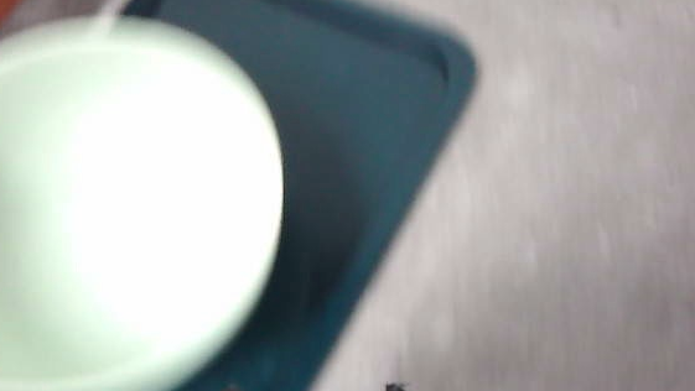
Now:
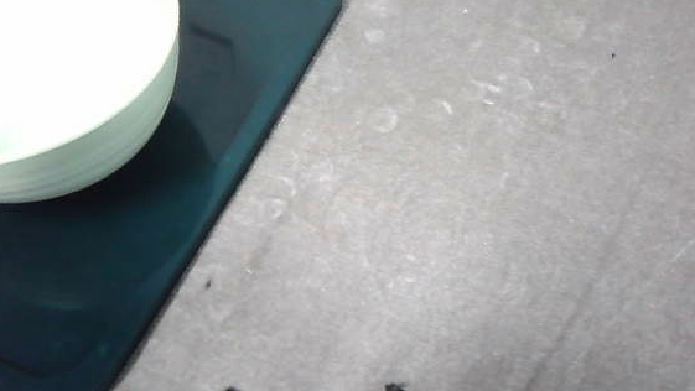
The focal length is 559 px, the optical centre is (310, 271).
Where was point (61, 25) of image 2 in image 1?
[137, 137]
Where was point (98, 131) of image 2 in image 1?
[187, 363]
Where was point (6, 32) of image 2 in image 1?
[75, 149]
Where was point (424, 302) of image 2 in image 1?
out of view
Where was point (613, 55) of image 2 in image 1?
out of view
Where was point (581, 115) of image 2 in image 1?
out of view
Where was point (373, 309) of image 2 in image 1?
out of view
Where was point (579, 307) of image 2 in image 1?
out of view
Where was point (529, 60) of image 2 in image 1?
out of view
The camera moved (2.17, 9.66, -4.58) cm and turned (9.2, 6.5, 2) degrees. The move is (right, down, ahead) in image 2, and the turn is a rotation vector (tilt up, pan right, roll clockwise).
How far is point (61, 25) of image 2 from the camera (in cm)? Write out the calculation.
Match in image 1: (137, 137)
Lens distortion: small
Without the rotation = (137, 137) rotated by (-9.2, -6.5, -2) degrees = (67, 233)
Parallax in y = 233 − 25 = 208 px
Pixels from centre = 233 − 271 = -38 px
Depth = (focal length × move down − pixels from centre × move ahead) ÷ parallax = (559 × 9.66 − (-38) × (-4.58)) ÷ 208 = (5399.94 − 174.04) ÷ 208 = 5225.9 ÷ 208 = 25.1 cm
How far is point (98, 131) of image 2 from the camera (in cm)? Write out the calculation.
Match in image 1: (187, 363)
Lens distortion: small
Without the rotation = (187, 363) rotated by (-9.2, -6.5, -2) degrees = (117, 469)
Parallax in y = 469 − 131 = 338 px
Pixels from centre = 469 − 271 = 198 px
Depth = (focal length × move down − pixels from centre × move ahead) ÷ parallax = (559 × 9.66 − 198 × (-4.58)) ÷ 338 = (5399.94 − (-906.84)) ÷ 338 = 6306.78 ÷ 338 = 18.7 cm
